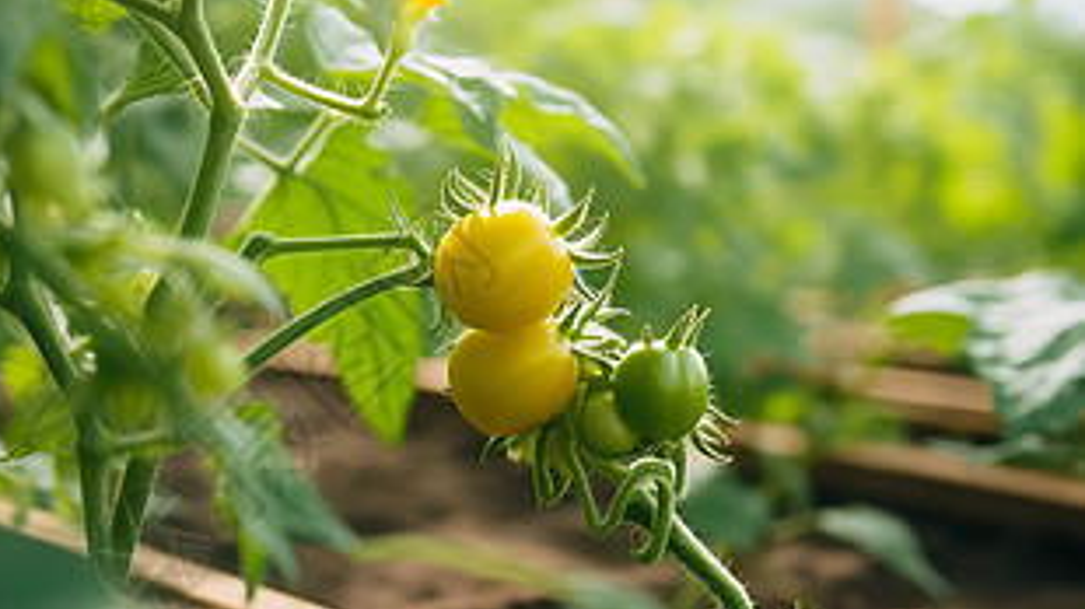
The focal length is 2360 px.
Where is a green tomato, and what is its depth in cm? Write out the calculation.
Location: (663, 390)
Opposite edges: (659, 344), (663, 439)
Size in pixels = √((663 - 659)² + (439 - 344)²) = 95 px
Real size ≈ 2.5 cm
Distance = focal length × real size / size in pixels = 2360 × 2.5 / 95 = 62.1 cm
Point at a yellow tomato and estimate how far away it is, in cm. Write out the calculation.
Location: (502, 267)
Opposite edges: (435, 281), (568, 253)
Size in pixels = √((568 - 435)² + (281 - 253)²) = 136 px
Real size ≈ 3.6 cm
Distance = focal length × real size / size in pixels = 2360 × 3.6 / 136 = 62.5 cm
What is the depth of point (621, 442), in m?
0.63
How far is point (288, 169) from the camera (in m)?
0.77
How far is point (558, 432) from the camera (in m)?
0.65
